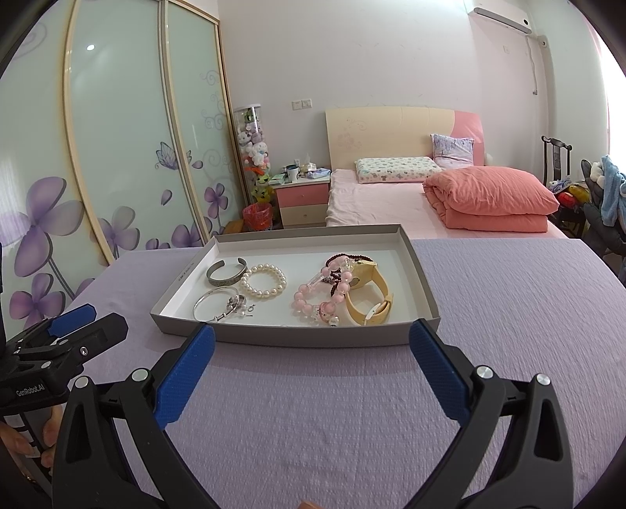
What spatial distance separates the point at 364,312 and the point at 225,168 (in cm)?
202.9

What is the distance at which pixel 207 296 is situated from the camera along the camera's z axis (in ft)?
1.043

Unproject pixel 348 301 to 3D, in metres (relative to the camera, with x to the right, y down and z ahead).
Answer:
(0.038, 0.049, 0.246)

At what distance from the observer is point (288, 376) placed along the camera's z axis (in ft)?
0.668

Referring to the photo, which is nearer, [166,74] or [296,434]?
[296,434]

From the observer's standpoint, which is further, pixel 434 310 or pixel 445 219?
pixel 445 219

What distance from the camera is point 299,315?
10.65 inches

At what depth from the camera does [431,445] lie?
12.3cm

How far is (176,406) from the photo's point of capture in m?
0.066

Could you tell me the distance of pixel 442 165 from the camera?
1657 millimetres

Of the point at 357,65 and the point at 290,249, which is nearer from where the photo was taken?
the point at 290,249

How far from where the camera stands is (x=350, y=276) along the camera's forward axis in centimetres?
25.5

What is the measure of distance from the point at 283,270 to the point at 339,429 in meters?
0.239

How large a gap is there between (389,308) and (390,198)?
1.279 meters

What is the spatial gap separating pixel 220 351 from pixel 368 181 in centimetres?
163.0

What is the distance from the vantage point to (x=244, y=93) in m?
1.824

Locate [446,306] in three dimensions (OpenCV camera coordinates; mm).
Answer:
(157, 62, 246)

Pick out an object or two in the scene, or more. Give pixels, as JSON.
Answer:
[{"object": "pink beads", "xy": [317, 299]}]
